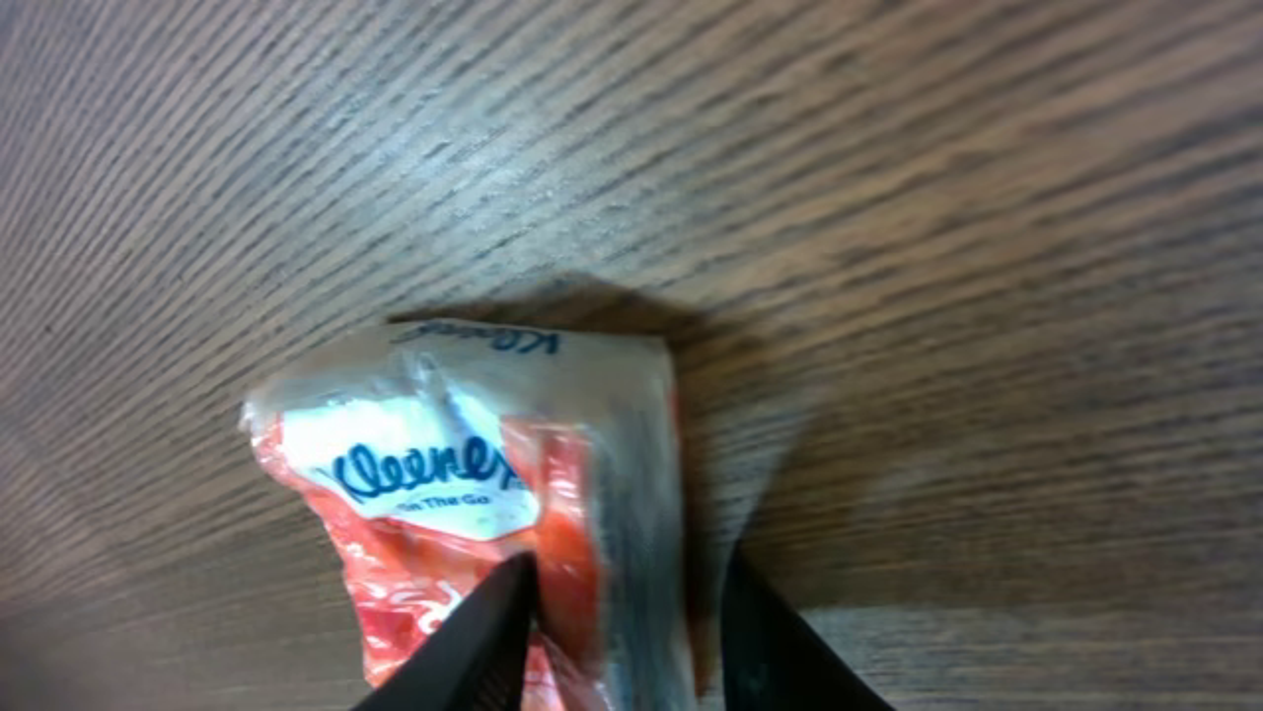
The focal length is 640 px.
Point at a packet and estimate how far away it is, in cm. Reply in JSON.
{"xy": [470, 443], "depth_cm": 8.0}
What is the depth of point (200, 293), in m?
0.12
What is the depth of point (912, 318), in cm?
7.2
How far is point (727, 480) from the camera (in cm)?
9.1
